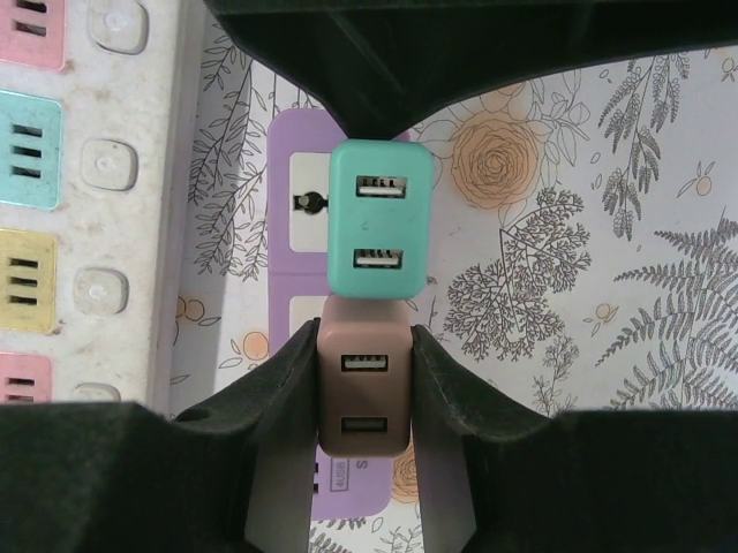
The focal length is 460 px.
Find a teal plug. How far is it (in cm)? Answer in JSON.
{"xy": [381, 219], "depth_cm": 11.3}
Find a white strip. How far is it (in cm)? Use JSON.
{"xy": [127, 230], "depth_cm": 14.9}
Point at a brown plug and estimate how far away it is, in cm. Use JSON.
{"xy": [363, 403], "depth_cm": 12.2}
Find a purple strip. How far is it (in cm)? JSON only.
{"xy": [295, 174], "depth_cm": 15.2}
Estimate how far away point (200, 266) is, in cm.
18.4
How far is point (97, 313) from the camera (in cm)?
15.2
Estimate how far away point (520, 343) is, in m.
0.21
